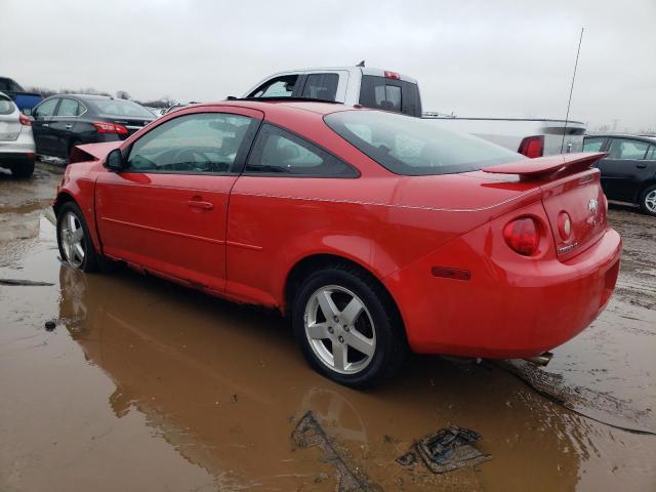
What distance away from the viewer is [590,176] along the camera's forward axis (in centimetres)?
267

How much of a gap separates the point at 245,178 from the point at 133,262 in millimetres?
1357

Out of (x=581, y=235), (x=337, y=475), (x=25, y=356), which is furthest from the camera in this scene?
(x=25, y=356)

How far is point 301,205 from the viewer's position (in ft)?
8.93

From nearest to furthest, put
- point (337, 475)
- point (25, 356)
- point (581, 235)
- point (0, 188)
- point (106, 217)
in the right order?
point (337, 475), point (581, 235), point (25, 356), point (106, 217), point (0, 188)

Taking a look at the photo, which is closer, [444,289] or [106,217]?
[444,289]

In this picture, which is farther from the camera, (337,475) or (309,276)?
(309,276)

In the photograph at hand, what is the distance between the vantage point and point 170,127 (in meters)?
3.69

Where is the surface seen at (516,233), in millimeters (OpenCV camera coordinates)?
(789, -54, 2189)

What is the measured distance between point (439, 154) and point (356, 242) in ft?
2.42

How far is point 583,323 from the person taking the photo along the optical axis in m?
2.36

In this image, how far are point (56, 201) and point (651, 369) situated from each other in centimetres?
467

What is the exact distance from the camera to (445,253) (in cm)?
227

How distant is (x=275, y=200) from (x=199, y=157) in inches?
32.8

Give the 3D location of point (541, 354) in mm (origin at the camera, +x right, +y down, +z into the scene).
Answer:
(979, 495, 2391)

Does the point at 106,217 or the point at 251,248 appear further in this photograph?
the point at 106,217

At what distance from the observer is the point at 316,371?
2914mm

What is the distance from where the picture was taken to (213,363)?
301 centimetres

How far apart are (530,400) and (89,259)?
11.5ft

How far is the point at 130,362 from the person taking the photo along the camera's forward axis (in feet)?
9.75

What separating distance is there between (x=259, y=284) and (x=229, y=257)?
0.26 meters

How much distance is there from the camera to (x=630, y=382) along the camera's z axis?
296 cm

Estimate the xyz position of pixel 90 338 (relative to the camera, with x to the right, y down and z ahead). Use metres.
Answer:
(-1.47, 0.58, 3.24)
